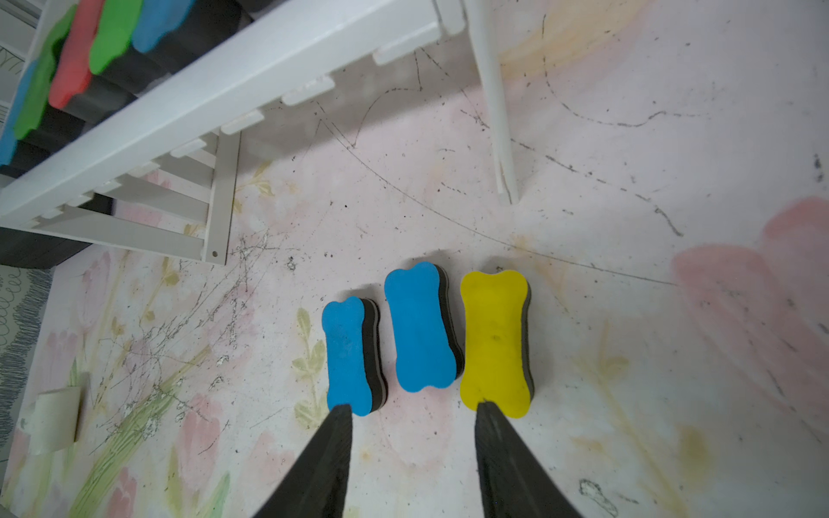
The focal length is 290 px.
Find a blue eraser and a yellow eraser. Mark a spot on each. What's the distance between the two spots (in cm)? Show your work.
Blue eraser: at (430, 357), depth: about 17.1 cm
Yellow eraser: at (496, 380), depth: about 15.3 cm
Difference across the image: about 3.4 cm
Depth difference = 17.1 - 15.3 = 1.8 cm
Distance = sqrt(difference across the image^2 + depth difference^2) = sqrt(3.4^2 + 1.8^2) = 3.8 cm
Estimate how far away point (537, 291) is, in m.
0.172
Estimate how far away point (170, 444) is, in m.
0.280
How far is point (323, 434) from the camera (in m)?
0.078
